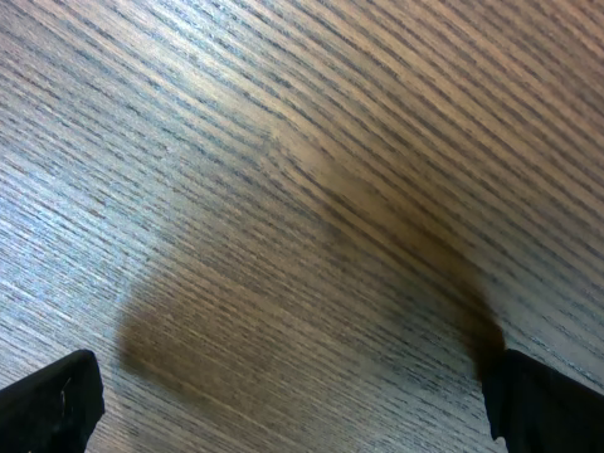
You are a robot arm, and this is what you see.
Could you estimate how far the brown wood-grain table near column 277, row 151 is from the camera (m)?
0.090
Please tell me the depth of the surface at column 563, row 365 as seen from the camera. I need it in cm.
9.7
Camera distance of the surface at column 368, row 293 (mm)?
96
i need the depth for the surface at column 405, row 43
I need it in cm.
8.3
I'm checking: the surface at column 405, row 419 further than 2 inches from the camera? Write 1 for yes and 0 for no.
1
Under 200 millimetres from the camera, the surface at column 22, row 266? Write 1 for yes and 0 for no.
1
